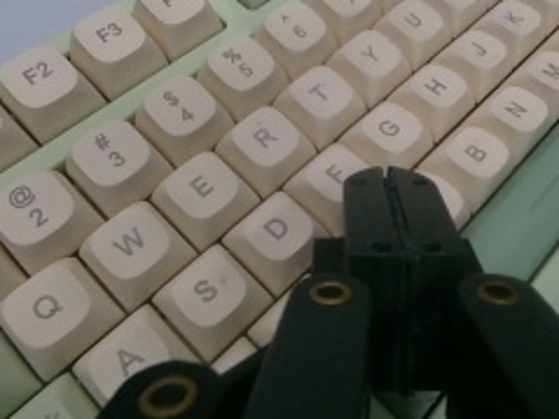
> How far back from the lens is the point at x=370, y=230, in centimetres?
7.8 cm
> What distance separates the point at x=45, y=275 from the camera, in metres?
0.106 m
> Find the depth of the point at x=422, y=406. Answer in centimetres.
8.9 cm
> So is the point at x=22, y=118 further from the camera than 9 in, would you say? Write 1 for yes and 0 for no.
0
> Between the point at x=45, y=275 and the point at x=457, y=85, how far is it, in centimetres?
10.5 cm
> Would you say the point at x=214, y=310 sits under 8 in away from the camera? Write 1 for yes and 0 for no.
1
